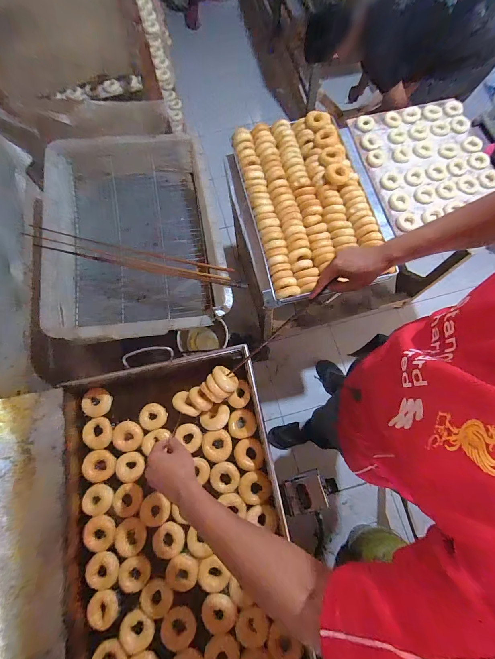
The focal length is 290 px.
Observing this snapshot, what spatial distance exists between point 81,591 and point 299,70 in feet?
8.495

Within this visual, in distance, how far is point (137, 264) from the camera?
0.766m

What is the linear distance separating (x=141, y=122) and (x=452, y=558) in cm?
128.3

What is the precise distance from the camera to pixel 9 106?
33.88 inches

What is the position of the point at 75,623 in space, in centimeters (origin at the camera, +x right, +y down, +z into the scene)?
(-35.3, 60.4, 58.8)

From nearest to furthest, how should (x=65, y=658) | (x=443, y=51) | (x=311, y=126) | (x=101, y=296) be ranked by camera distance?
(x=65, y=658) < (x=101, y=296) < (x=311, y=126) < (x=443, y=51)

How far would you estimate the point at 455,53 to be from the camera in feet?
3.802

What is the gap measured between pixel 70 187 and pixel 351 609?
1158 mm

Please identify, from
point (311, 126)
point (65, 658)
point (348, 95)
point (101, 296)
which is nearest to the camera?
point (65, 658)

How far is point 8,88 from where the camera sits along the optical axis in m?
0.827

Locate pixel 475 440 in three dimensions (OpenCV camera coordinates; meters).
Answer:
(0.183, 0.089, 0.230)

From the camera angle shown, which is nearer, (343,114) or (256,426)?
(256,426)

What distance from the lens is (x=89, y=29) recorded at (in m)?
1.023

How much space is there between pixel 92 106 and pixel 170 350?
850mm

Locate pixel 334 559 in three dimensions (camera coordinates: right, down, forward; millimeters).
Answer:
(363, 963, 1199)

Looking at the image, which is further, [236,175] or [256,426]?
[236,175]

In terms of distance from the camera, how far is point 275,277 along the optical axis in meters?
0.831

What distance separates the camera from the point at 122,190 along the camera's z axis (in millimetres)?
940

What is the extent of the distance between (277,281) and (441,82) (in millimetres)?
1268

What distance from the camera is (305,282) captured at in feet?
2.714

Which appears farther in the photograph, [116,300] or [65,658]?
[116,300]

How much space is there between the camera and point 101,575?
639mm

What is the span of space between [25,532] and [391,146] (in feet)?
4.900
